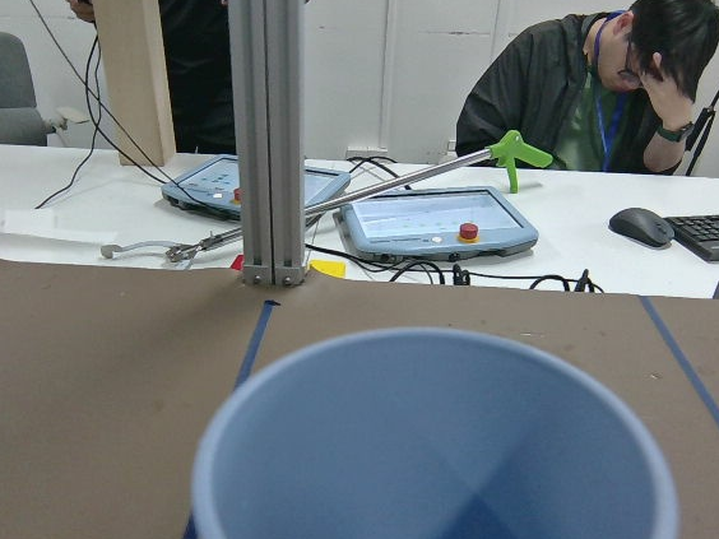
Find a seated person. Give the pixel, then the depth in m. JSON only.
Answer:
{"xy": [611, 88], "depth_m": 1.407}

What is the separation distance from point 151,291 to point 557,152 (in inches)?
45.70

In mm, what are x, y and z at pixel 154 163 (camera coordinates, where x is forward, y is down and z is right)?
(1222, -219, -423)

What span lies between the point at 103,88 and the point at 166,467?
0.974m

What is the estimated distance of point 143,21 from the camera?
3.590ft

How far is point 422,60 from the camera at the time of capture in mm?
2330

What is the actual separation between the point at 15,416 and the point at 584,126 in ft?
4.512

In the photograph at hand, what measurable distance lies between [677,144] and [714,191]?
0.631 feet

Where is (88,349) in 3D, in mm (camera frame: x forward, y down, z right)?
(529, 72, -243)

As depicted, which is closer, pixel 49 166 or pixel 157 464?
pixel 157 464

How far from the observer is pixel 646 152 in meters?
1.402

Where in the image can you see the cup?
(434, 482)

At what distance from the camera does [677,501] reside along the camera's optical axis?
40.5 centimetres

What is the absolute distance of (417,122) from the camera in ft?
8.011

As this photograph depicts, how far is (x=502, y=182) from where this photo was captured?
1.191 meters

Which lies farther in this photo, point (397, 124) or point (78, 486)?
point (397, 124)

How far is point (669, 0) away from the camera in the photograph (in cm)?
123.1

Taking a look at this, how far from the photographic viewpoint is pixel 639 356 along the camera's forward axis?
548 mm
